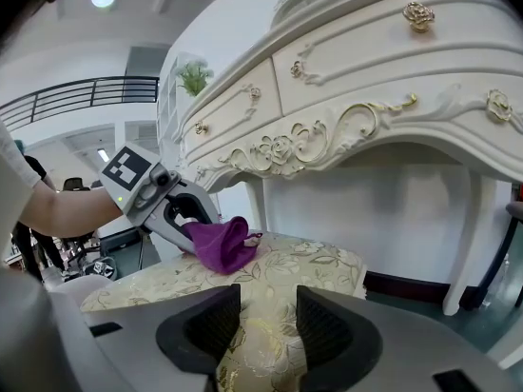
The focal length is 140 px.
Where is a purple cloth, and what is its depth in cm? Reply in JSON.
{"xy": [222, 251], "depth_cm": 14.7}
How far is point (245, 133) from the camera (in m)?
0.242
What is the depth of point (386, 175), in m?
0.406
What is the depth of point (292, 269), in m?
0.143
